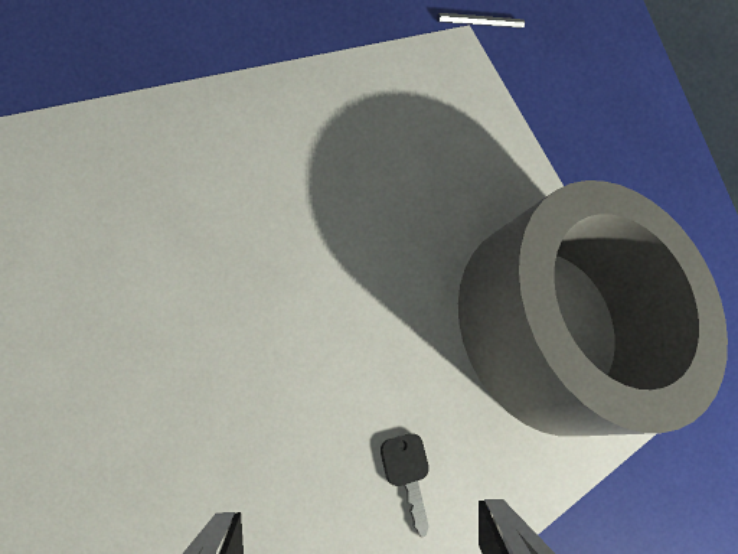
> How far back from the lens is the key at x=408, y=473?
about 205 mm
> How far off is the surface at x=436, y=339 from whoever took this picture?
about 231 mm
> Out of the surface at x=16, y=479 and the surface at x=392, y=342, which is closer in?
the surface at x=16, y=479
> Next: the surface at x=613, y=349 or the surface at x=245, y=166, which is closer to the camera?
the surface at x=245, y=166
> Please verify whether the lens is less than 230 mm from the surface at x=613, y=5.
no
